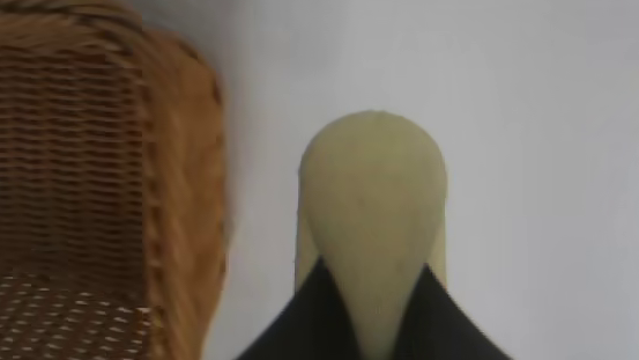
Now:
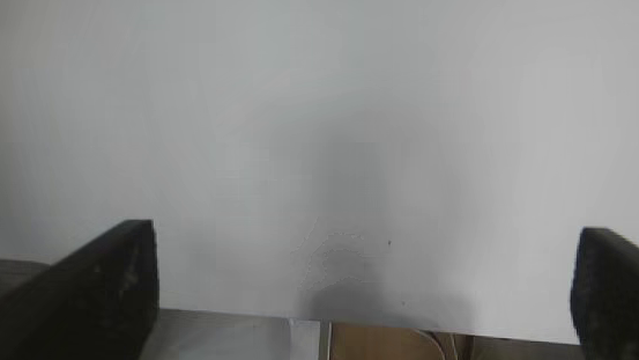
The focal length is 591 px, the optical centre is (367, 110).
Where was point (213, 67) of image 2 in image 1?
out of view
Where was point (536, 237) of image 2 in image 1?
out of view
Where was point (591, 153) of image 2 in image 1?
out of view
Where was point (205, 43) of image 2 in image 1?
out of view
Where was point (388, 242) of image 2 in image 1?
out of view
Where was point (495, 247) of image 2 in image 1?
out of view
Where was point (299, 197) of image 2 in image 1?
out of view
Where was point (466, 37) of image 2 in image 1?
out of view
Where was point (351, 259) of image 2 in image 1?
out of view
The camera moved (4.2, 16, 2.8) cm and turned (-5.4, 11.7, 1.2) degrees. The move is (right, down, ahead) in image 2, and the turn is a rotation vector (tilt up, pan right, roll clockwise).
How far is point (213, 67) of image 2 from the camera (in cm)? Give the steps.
In image 1: out of view, so can't triangulate
Depth by eye ≈ 28.4 cm
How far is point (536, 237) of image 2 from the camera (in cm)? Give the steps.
In image 1: out of view, so can't triangulate
Depth by eye ≈ 30.6 cm
